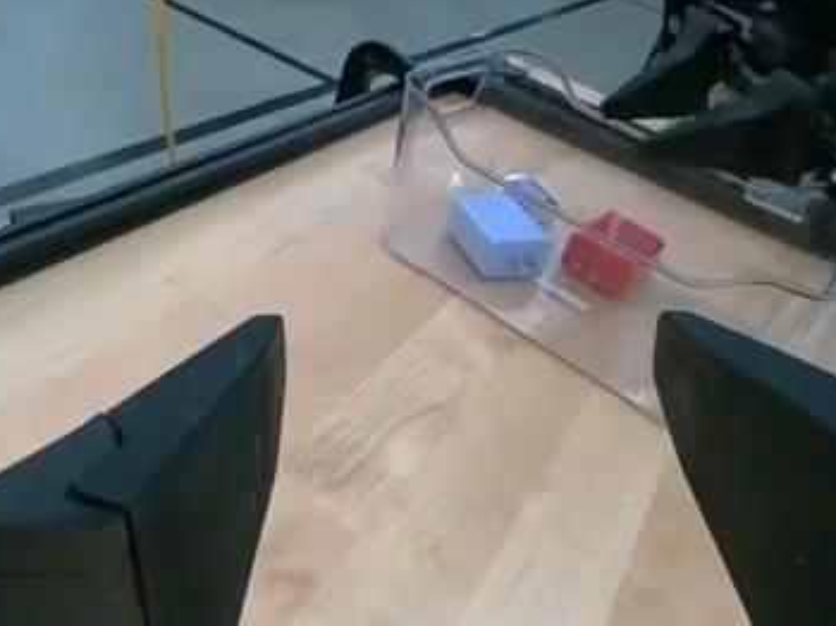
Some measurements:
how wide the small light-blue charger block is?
4.1 cm
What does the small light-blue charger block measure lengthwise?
6.2 cm
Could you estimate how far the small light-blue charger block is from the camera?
43.1 cm
